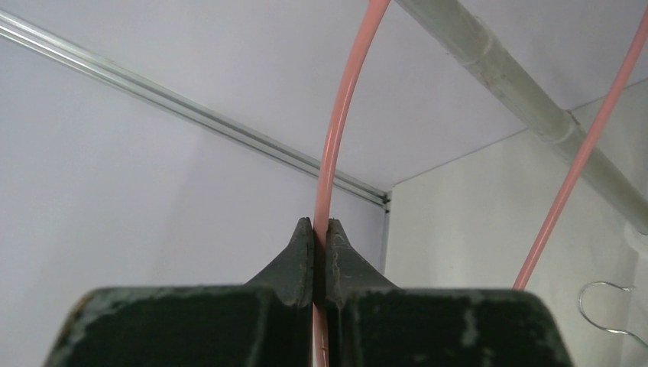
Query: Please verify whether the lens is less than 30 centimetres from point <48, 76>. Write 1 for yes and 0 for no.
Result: 0
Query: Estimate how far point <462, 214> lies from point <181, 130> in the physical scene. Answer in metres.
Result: 0.556 metres
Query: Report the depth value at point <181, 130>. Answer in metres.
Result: 0.640 metres
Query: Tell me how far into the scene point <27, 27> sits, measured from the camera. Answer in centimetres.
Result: 53.5 centimetres
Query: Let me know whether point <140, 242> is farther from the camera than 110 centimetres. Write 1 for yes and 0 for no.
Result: 0
